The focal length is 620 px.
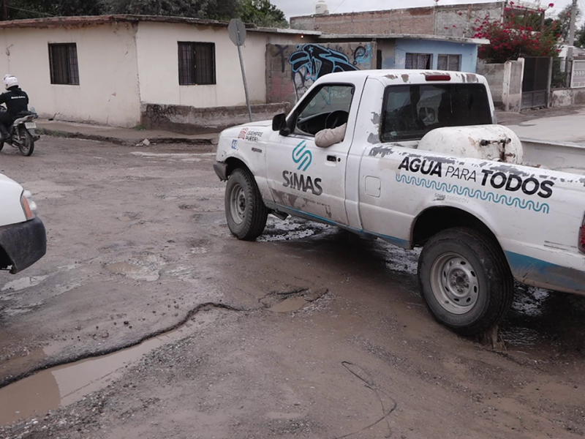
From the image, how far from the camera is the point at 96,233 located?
7.25 metres

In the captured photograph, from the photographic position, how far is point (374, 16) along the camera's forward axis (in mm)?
33719

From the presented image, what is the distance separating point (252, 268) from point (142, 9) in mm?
21288

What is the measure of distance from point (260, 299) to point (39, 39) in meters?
17.7

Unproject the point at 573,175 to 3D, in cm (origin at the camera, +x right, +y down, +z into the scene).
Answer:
(175, -28, 384)

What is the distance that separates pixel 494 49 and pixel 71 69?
17.5 m

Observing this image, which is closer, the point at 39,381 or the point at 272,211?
the point at 39,381

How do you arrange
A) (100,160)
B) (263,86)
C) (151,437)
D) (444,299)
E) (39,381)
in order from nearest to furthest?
(151,437), (39,381), (444,299), (100,160), (263,86)

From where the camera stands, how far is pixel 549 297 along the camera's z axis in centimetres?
553

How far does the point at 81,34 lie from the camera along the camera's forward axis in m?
18.5

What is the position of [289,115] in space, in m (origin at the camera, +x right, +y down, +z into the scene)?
(-0.03, -1.06, 6.24)

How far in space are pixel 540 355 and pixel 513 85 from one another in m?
24.0

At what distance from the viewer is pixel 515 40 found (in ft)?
87.0

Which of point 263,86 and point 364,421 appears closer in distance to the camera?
point 364,421

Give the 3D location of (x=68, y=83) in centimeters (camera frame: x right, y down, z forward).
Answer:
(-705, -427, 1938)

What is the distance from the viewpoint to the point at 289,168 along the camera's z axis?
20.1 ft

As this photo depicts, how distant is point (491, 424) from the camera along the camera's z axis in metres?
3.46

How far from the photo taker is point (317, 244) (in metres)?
7.01

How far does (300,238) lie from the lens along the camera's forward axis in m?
7.28

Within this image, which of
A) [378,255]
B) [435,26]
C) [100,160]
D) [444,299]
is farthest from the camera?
[435,26]

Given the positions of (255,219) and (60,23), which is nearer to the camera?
(255,219)

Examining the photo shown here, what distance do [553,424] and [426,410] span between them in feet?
2.31

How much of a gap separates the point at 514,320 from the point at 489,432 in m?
1.81
